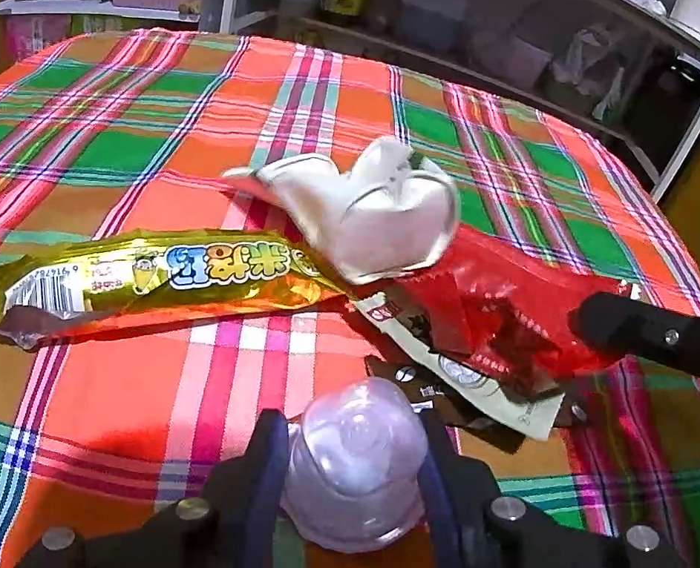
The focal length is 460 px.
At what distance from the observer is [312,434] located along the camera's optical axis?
10.6 centimetres

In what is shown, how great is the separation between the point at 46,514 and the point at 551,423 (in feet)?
0.514

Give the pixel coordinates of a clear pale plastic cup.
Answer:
[358,475]

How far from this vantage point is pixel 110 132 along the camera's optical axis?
0.762 ft

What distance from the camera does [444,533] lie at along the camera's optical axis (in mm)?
77

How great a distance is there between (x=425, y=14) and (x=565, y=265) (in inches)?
39.13

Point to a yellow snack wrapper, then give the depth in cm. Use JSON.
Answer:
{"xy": [151, 282], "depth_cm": 12.8}

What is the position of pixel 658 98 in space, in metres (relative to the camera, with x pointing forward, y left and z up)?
(0.963, -0.841, 0.518)

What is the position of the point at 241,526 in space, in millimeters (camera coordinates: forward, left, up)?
(73, 20, -44)

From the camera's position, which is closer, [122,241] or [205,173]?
[122,241]

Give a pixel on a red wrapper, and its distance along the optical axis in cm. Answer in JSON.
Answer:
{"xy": [499, 305], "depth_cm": 14.9}

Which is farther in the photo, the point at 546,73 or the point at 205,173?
the point at 546,73

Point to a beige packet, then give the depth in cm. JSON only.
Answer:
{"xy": [477, 386], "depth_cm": 14.0}

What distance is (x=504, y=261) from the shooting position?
168 millimetres

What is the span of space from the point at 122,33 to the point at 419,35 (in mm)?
870

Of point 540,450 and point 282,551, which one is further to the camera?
point 540,450

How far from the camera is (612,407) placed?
169 mm

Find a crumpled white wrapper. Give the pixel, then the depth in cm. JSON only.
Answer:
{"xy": [381, 216], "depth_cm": 14.5}

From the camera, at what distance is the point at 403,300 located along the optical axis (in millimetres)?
160

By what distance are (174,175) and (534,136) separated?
0.317 meters

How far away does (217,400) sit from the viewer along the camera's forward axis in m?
0.134

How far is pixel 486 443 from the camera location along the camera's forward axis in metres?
0.145
